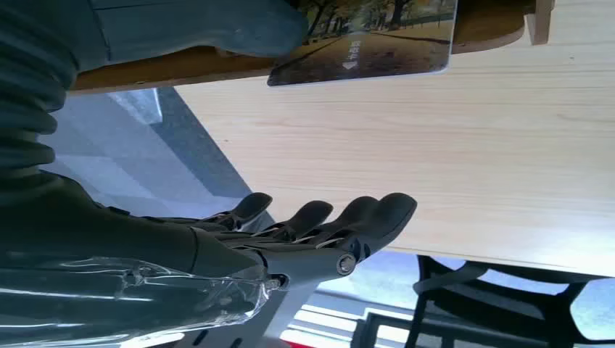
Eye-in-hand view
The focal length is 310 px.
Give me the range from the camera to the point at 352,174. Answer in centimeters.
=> Roughly 35.7 centimeters.
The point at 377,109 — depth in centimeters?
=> Roughly 28.5 centimeters.
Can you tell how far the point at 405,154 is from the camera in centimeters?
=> Roughly 32.0 centimeters.
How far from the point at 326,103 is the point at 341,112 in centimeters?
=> Roughly 1.7 centimeters.
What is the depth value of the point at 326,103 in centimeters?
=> Roughly 28.9 centimeters.
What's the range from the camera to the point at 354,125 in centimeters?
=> Roughly 30.3 centimeters.
